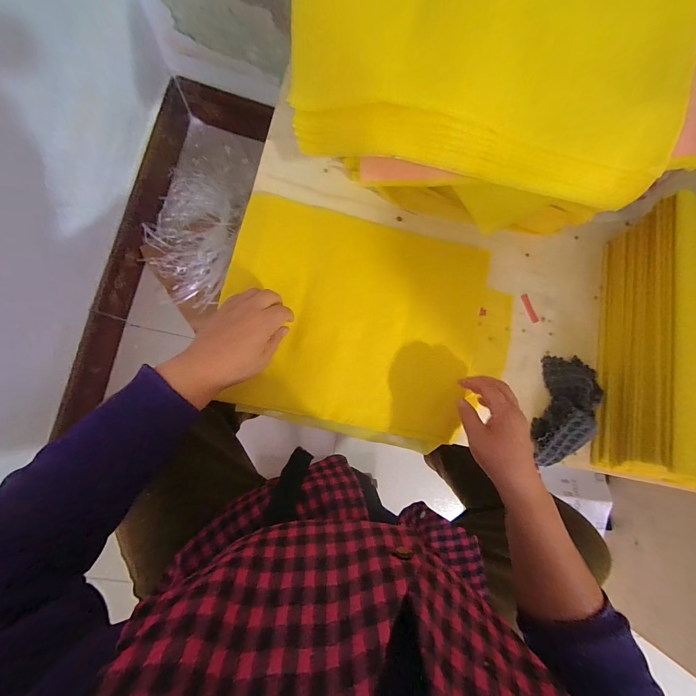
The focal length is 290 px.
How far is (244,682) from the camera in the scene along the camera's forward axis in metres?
0.151

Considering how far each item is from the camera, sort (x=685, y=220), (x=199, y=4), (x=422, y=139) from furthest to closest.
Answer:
(x=199, y=4)
(x=685, y=220)
(x=422, y=139)

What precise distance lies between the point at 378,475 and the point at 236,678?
69.1 cm

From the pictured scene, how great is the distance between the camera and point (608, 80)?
251 mm

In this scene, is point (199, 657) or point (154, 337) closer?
point (199, 657)

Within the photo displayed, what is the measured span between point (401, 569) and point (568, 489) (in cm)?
76.7

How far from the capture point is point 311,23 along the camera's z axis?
0.786 feet

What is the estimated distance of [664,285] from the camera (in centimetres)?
38.3

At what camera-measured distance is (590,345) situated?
18.68 inches

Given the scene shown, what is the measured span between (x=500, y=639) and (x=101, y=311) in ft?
2.812

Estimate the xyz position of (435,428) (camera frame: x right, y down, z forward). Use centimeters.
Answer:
(12.4, 11.4, 41.3)

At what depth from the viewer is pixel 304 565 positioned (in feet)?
0.713

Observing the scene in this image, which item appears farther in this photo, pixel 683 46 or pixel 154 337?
pixel 154 337

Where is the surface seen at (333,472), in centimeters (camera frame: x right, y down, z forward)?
(-1.9, 16.2, 38.0)

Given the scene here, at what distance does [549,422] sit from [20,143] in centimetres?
89.1

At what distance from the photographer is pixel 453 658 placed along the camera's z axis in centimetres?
18.6

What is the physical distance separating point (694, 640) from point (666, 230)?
0.823 metres

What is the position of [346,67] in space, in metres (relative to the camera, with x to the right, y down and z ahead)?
(-0.001, -0.232, 0.242)

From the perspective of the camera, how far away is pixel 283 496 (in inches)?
13.48

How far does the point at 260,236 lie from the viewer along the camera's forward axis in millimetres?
399

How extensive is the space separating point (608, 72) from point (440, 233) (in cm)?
22.2

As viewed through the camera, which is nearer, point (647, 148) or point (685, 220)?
point (647, 148)

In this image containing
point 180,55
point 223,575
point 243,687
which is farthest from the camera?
point 180,55
